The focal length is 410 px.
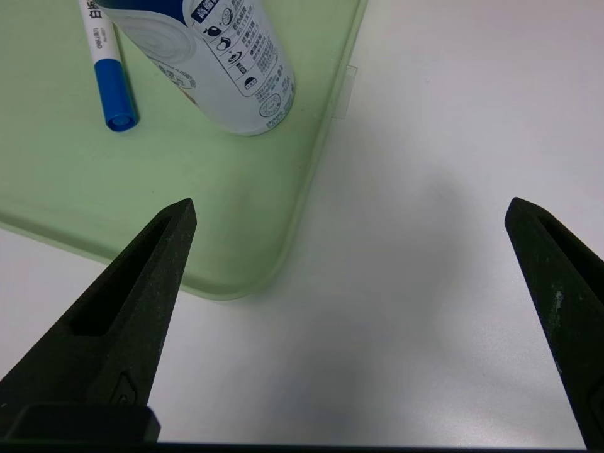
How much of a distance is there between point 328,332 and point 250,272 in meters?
0.049

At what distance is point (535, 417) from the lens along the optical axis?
0.172 meters

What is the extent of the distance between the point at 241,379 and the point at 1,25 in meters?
0.277

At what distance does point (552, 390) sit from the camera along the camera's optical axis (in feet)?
0.566

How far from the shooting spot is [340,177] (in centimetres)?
21.0

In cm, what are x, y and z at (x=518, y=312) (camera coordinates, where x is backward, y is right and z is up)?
(-18.1, 9.8, -3.9)

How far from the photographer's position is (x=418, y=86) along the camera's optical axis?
20.9cm

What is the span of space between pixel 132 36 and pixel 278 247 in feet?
0.366

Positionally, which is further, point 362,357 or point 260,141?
point 260,141

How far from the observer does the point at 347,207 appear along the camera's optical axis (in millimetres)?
206

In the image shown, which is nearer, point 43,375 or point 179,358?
point 43,375

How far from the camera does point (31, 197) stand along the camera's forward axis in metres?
0.245

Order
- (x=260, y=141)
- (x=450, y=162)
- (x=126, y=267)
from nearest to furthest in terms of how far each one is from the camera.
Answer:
1. (x=126, y=267)
2. (x=450, y=162)
3. (x=260, y=141)

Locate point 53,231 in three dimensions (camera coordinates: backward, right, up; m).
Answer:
(-0.238, -0.143, -0.003)

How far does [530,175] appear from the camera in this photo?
19.0cm

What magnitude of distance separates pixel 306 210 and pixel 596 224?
0.135 meters

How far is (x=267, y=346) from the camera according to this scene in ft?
0.663

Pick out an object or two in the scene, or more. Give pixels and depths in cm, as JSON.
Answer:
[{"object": "bottle", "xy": [236, 70], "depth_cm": 16.1}]
